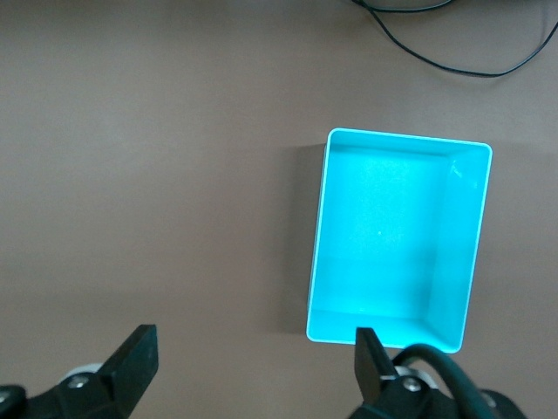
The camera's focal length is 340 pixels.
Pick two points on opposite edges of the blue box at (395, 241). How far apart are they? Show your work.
Physical span ≈ 24.9 cm
Endpoints: (316, 233), (476, 250)
Apparent span = sqrt((476 - 316)^2 + (250 - 233)^2) = 161 px
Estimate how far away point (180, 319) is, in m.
0.611
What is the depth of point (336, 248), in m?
0.597
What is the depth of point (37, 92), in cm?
57.2
